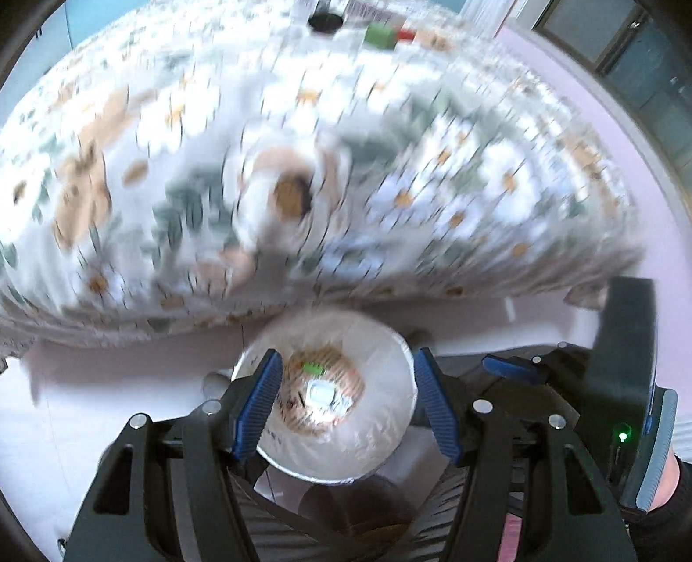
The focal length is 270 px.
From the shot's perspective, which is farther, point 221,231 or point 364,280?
point 364,280

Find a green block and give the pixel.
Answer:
(380, 34)

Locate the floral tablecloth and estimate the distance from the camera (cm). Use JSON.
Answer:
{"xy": [303, 171], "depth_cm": 15.3}

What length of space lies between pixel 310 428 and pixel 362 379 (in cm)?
16.2

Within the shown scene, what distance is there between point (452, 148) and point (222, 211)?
169 millimetres

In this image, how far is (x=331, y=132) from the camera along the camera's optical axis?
6.01 inches

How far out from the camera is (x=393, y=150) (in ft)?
0.541

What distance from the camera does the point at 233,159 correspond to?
0.465ft

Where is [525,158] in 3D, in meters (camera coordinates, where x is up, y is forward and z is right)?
(0.118, 0.193, 0.169)

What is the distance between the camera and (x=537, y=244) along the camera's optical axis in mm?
226

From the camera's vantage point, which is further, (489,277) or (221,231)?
(489,277)

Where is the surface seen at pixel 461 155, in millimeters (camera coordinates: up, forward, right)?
(96, 176, 88)

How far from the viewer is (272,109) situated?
0.478ft

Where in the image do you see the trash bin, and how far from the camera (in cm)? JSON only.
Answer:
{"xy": [323, 401], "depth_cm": 57.1}

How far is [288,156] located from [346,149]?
0.122 ft

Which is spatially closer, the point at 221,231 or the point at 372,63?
the point at 221,231

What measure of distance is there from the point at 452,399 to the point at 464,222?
0.155 m

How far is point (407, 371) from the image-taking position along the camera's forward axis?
14.46 inches

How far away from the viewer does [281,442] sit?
374 mm

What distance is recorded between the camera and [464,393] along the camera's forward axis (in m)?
0.084
